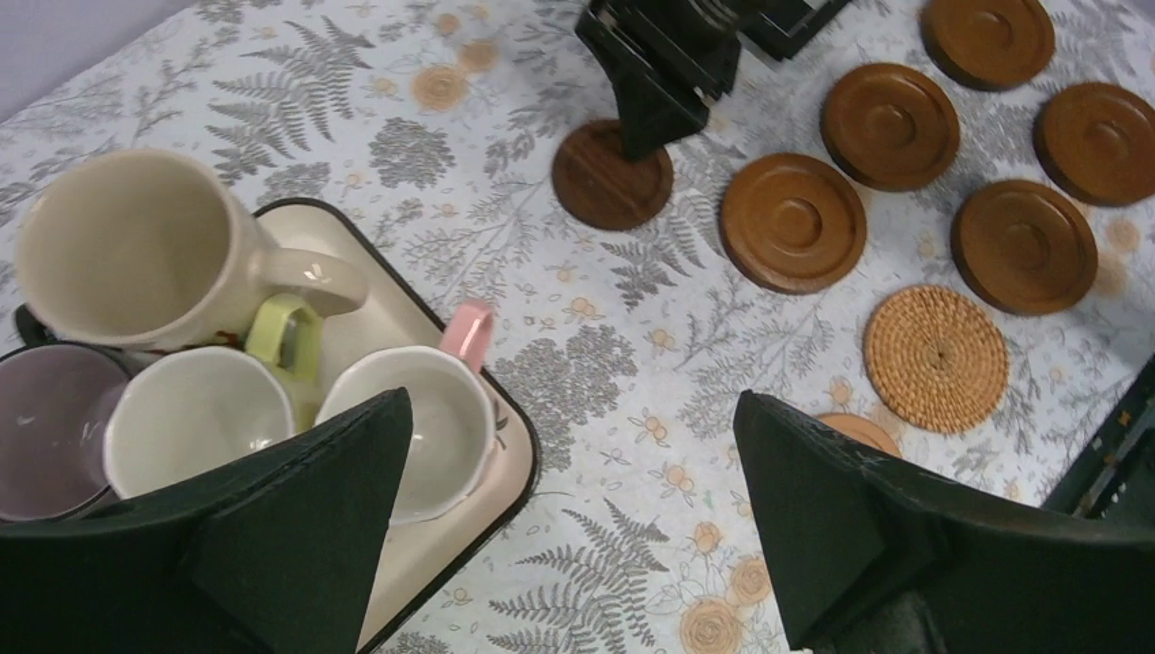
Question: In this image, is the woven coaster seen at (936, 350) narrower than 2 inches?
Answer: no

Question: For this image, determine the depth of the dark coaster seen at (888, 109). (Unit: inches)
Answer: 18.2 inches

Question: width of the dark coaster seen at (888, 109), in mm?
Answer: 112 millimetres

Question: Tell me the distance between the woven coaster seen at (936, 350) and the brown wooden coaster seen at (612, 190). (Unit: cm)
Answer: 26.2 centimetres

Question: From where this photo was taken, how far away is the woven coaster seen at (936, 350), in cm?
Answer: 42.0 centimetres

